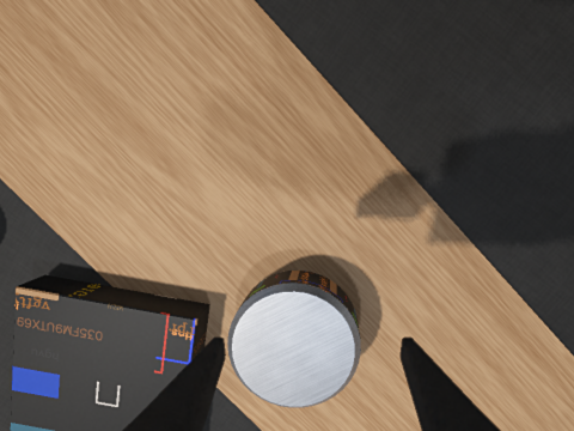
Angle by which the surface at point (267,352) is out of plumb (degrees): 90
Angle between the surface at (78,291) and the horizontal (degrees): 89
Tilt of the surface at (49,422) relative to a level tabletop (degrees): 0
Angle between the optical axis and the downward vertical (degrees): 12
